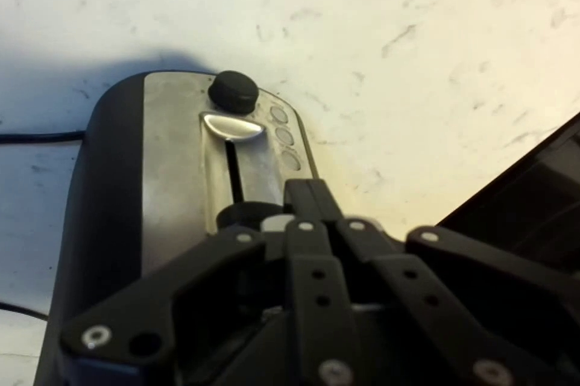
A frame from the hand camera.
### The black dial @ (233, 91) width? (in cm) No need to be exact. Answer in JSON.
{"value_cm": 3}

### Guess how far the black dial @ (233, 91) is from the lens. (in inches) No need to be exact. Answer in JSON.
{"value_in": 10}

